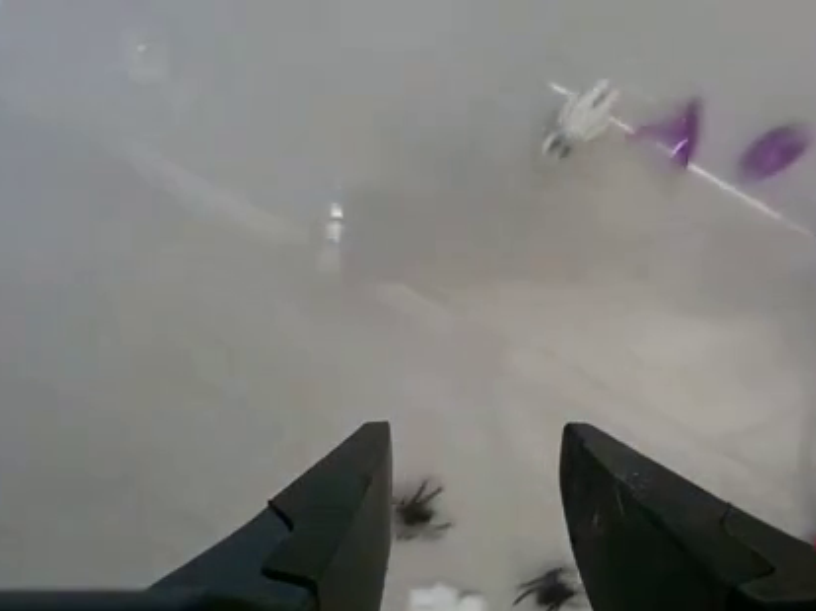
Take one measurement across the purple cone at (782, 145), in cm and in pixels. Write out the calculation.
True span ≈ 2.8 cm
Opposite edges: (740, 171), (809, 130)
Span in the image = √((809 − 740)² + (171 − 130)²) = 80 px
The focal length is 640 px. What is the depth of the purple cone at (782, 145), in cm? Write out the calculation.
Distance from the camera = focal length × true span / span in the image = 640 × 2.8 / 80 = 22.4 cm
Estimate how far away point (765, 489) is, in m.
0.273
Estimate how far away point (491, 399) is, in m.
0.266
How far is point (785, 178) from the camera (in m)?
0.237
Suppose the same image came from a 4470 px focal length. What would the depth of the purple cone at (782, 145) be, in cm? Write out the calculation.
Distance from the camera = focal length × true span / span in the image = 4470 × 2.8 / 80 = 156.4 cm
